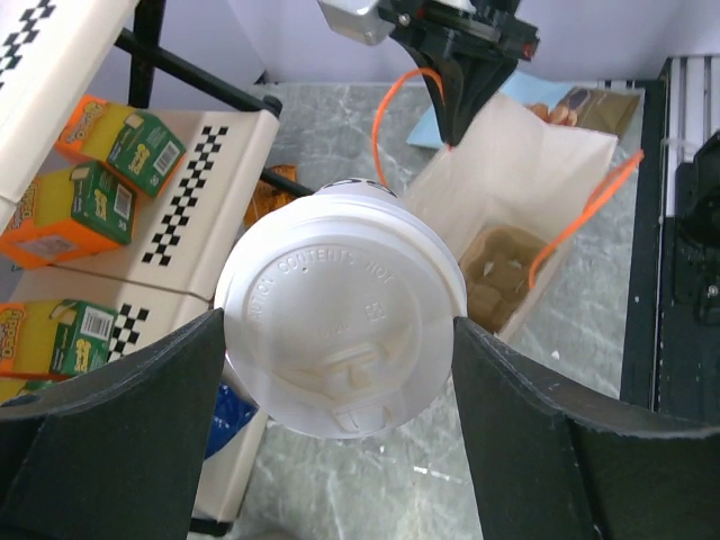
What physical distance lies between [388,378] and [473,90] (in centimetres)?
26.3

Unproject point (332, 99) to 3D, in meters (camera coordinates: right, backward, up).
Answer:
(-0.048, -0.815, 0.321)

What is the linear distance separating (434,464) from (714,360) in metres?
0.337

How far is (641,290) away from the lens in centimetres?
54.4

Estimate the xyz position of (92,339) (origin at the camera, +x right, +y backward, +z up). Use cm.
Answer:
(-25.6, -42.1, -6.4)

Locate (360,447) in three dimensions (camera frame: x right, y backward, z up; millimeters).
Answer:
(3, -558, -222)

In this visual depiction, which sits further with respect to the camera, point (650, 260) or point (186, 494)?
point (650, 260)

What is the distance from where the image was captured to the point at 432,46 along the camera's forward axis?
26.8cm

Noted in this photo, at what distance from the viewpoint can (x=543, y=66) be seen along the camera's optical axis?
0.717m

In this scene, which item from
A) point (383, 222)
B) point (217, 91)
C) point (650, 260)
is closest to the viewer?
point (383, 222)

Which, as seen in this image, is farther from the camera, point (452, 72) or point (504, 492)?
point (452, 72)

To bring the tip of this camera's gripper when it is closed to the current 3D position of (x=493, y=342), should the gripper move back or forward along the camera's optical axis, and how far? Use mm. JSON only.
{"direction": "back", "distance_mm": 34}

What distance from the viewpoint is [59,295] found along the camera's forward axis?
486 mm

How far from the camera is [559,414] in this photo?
2.77 inches

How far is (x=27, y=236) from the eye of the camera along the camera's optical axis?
17.83 inches

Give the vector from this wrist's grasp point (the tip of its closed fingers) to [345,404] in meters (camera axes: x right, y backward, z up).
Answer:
(0.002, -0.002, -0.028)

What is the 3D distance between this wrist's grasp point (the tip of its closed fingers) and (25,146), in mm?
259

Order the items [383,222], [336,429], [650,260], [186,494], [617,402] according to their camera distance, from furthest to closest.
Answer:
[650,260] > [336,429] > [383,222] > [186,494] > [617,402]

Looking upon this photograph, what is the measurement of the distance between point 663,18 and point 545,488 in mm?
768

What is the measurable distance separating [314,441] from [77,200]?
1.297 feet

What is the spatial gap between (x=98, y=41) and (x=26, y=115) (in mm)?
76

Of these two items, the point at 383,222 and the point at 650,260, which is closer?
the point at 383,222

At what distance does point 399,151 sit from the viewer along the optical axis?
2.379ft

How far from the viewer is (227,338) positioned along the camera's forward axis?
14.9cm

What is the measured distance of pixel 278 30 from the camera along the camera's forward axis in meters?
0.805

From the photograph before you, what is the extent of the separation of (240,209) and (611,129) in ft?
1.692

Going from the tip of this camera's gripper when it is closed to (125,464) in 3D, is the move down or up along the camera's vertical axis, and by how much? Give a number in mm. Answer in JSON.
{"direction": "down", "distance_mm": 18}
